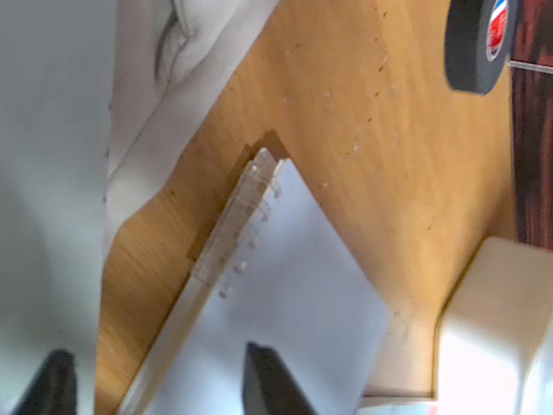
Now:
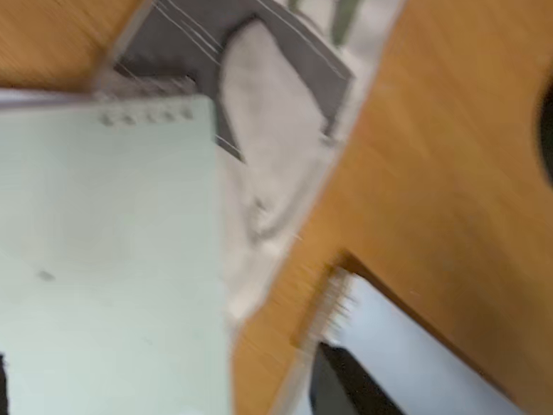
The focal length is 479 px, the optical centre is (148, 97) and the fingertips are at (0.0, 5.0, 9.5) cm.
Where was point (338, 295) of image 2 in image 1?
[260, 184]
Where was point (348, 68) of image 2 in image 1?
out of view
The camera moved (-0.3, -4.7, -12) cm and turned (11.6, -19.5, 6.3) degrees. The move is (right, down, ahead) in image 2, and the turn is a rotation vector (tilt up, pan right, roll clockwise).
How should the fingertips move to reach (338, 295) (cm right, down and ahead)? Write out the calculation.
Same point in image 1: (260, 184)
Lens distortion: small
Without the rotation = (260, 184) rotated by (-11.6, 19.5, -6.3) degrees = (488, 288)
Shift in x = 488 - 338 = 150 px
Pixels from centre = 488 - 148 = 340 px
Depth = (focal length * move right - pixels from centre * move ahead) / shift = (479 * (-0.3) - 340 * (-12)) / 150 = (-143.7 - (-4080)) / 150 = 3936.3 / 150 = 26.2 cm
Right of the camera ~ 10.4 cm
Down from the camera ~ 10.1 cm
Offset = (right, down, depth) - fingertips = (10.4, 10.1, 26.2) - (0.0, 5.0, 9.5) = (10.4, 5.1, 16.7) cm
Is that point where the fingertips would close? no
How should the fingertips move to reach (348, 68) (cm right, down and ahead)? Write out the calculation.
Same point in image 1: out of view, so can't triangulate
Estimated depth ~ 27.3 cm
Right of the camera ~ 11.4 cm
Down from the camera ~ -1.5 cm
Offset = (right, down, depth) - fingertips = (11.4, -1.5, 27.3) - (0.0, 5.0, 9.5) = (11.4, -6.5, 17.8) cm
Is that point where the fingertips would close? no
